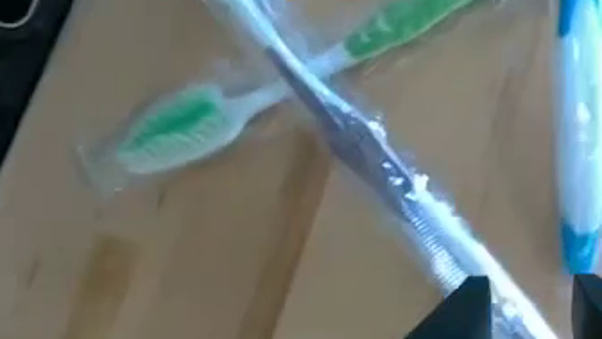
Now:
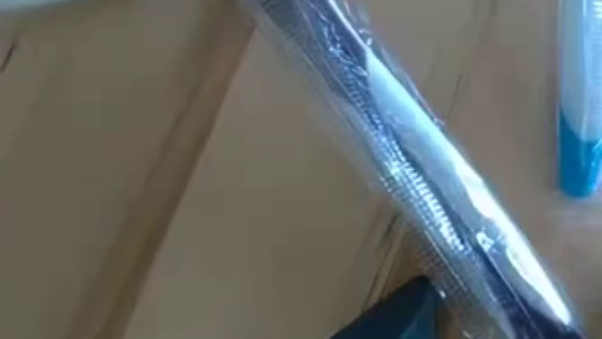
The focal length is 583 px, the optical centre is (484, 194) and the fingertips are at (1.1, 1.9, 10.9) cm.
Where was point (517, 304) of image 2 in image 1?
out of view
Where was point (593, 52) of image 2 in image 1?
[582, 168]
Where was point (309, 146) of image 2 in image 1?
[377, 251]
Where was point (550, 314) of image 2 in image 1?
out of view
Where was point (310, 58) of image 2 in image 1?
[375, 189]
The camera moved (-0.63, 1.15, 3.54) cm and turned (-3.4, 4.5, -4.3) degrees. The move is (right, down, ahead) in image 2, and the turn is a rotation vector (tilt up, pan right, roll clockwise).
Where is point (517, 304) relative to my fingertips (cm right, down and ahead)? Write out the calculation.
Match in image 1: out of view, so can't triangulate
Depth by eye ≈ 9.7 cm
Right of the camera = (x − centre x) × depth / focal length = (517 − 484) × 9.7 / 583 = 0.5 cm
Down from the camera = (y − centre y) × depth / focal length = (304 − 194) × 9.7 / 583 = 1.8 cm
From the fingertips = (right, down, depth) − fingertips = (0.5, 1.8, 9.7) − (1.1, 1.9, 10.9) = (-0.6, -0.1, -1.2) cm
Would closing now pinch that exact spot? yes
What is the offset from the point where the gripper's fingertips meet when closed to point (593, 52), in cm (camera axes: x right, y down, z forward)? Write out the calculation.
Match in image 1: (582, 168)
Lens distortion: small
With the camera's turn undone = (582, 168) rotated by (3.4, -4.5, 4.3) degrees = (539, 139)
Parallax in y = 139 − 52 = 87 px
Pixels from centre = 139 − 194 = -55 px
Depth = (focal length × move down − pixels from centre × move ahead) / parallax = (583 × 1.15 − (-55) × 3.54) / 87 = (670.45 − (-194.7)) / 87 = 865.15 / 87 = 9.9 cm
Right of the camera = (x − centre x) × depth / focal length = (593 − 484) × 9.9 / 583 = 1.9 cm
Down from the camera = (y − centre y) × depth / focal length = (52 − 194) × 9.9 / 583 = -2.4 cm
From the fingertips = (right, down, depth) − fingertips = (1.9, -2.4, 9.9) − (1.1, 1.9, 10.9) = (0.8, -4.3, -1.0) cm
Would closing now pinch that exact spot? no
